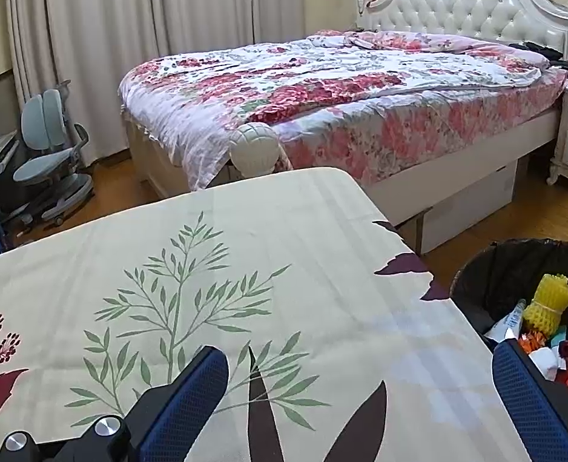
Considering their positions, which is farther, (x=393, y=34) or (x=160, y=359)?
(x=393, y=34)

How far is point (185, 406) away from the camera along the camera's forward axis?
3.55 inches

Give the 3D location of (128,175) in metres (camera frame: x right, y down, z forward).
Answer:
(-1.118, -0.394, 2.461)

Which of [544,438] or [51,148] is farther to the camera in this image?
[51,148]

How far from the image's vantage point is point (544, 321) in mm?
359

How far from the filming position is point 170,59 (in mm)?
1918

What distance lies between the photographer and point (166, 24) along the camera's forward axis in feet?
8.14

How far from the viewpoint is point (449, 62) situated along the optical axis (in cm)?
126.9

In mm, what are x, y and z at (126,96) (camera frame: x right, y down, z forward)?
(-796, -651, 1634)

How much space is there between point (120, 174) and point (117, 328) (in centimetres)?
251.7

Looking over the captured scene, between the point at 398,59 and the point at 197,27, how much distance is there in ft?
6.52

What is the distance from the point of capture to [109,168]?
2.65 m

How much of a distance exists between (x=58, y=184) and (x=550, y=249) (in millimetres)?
2709

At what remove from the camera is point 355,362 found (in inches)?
8.68

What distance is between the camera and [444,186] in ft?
3.57

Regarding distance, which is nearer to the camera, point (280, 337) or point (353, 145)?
point (280, 337)

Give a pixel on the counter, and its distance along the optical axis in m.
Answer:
[293, 266], 0.311 m

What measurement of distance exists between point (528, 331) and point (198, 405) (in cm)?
42.8
